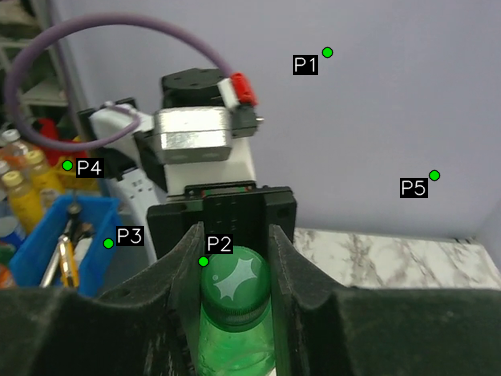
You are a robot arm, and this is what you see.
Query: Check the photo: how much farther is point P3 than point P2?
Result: 25.1 in
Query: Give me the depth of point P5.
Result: 30.6 in
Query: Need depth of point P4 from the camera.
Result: 79.7 in
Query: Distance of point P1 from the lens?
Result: 23.9 in
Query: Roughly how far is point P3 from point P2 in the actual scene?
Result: 28.4 in
